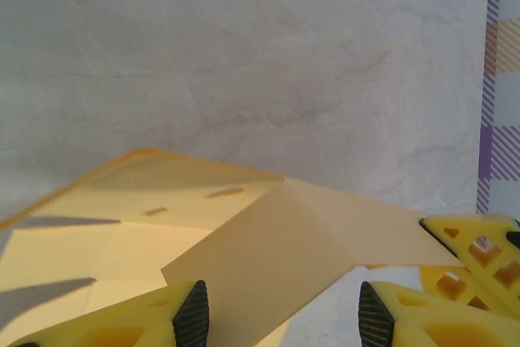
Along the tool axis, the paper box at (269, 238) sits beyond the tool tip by 1.6 centimetres.
